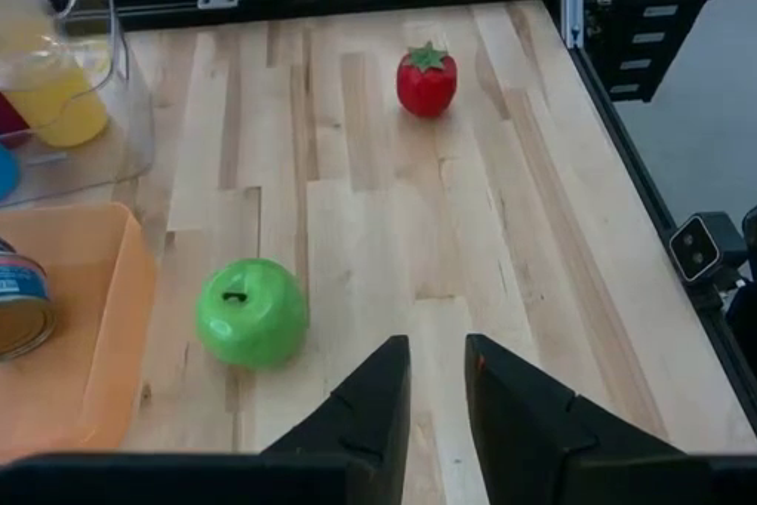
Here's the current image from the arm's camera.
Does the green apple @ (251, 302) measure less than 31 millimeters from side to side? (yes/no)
no
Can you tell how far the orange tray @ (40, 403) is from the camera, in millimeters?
approximately 362 millimeters
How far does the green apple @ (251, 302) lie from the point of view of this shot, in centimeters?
approximately 32.9 centimeters
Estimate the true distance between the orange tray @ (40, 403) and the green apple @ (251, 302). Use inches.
approximately 7.5 inches
